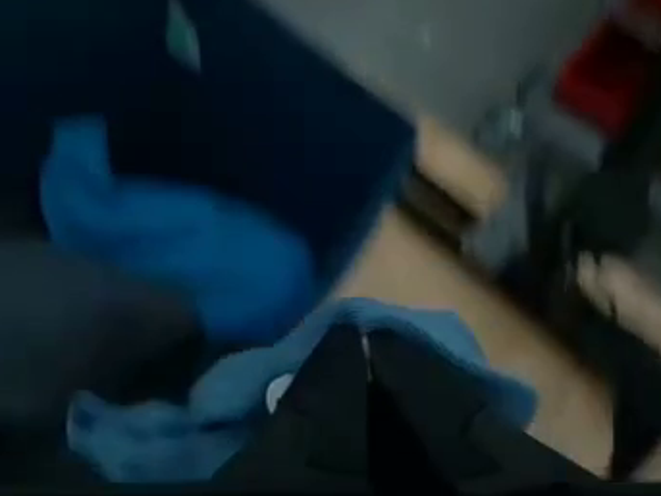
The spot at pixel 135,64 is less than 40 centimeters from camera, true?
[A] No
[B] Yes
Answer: A
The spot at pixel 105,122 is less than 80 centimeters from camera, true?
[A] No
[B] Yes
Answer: B
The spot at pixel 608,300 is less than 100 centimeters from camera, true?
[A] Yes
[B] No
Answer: A
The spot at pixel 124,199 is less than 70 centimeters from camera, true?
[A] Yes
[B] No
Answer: A
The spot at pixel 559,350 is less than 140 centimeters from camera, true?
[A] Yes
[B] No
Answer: A
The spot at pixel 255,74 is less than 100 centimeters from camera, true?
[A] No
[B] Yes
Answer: B
